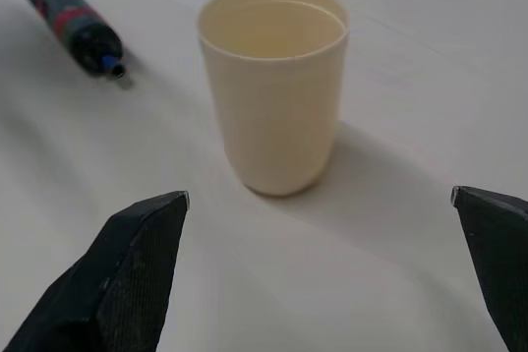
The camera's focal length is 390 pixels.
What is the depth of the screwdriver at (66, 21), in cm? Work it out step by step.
Physical size ~ 3.2 cm
Opposite edges: (53, 33), (88, 3)
Size in pixels = sqrt((88 - 53)**2 + (33 - 3)**2) = 46 px
Distance = focal length * physical size / size in pixels = 390 * 3.2 / 46 = 27.1 cm
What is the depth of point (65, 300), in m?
0.059
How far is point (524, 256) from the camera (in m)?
0.073
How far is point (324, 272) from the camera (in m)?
0.169
